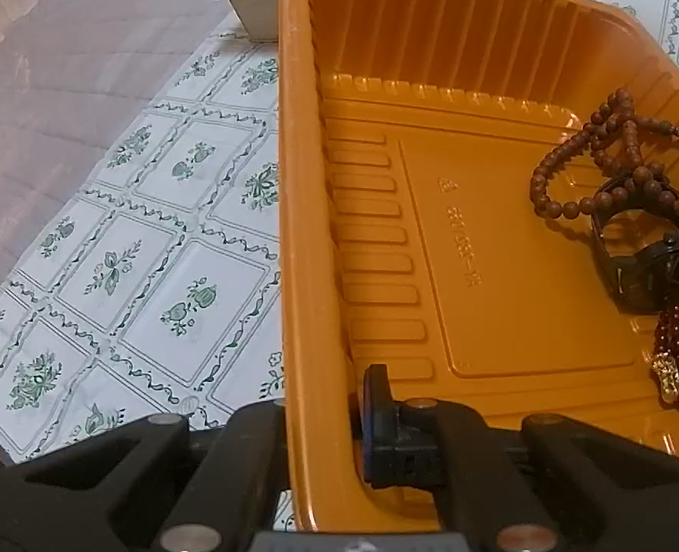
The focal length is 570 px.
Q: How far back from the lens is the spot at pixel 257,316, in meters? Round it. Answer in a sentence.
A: Looking through the camera, the spot at pixel 257,316 is about 0.31 meters away.
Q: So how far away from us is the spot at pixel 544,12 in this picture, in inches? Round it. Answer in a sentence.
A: Seen from the camera, the spot at pixel 544,12 lies at a depth of 11 inches.
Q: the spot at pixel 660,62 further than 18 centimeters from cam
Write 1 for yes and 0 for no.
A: 1
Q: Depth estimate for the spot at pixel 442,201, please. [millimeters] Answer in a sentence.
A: The spot at pixel 442,201 sits 245 millimeters from the camera.
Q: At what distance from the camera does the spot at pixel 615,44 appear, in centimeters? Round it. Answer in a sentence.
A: In this image, the depth of the spot at pixel 615,44 is roughly 28 centimeters.
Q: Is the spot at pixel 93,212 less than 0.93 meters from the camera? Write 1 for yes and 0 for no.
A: 1
